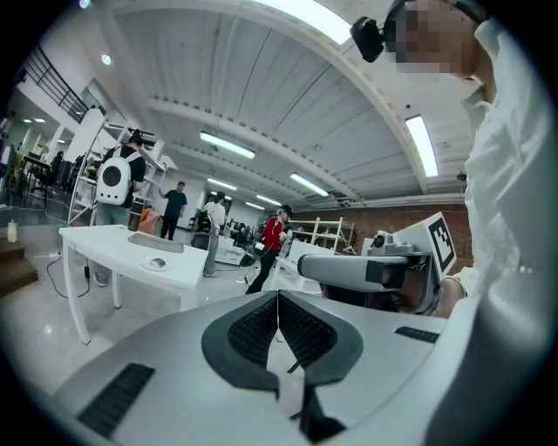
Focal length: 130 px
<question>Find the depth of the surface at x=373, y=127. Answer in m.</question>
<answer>1.454 m</answer>
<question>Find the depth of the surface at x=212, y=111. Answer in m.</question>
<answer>1.894 m</answer>
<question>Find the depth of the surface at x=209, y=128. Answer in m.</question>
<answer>2.421 m</answer>
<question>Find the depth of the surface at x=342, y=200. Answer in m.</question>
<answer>3.809 m</answer>
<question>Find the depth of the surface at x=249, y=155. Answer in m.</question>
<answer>2.609 m</answer>
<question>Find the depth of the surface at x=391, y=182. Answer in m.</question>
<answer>2.498 m</answer>
